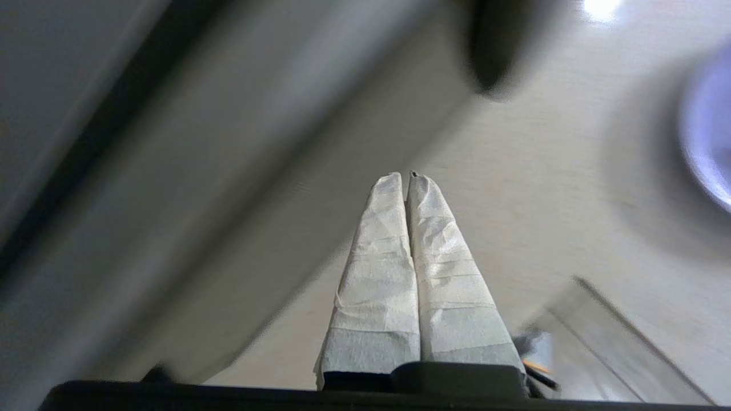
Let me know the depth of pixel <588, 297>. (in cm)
Looks like 33.5 cm.
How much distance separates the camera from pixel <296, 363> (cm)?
38.5 cm from the camera.
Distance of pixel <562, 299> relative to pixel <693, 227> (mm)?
That's roughly 132 mm.
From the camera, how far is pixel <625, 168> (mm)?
I'd say 335 mm.
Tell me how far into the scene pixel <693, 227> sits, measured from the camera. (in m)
Pixel <693, 227> sits about 0.325 m away.
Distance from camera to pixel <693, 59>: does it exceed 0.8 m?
nope
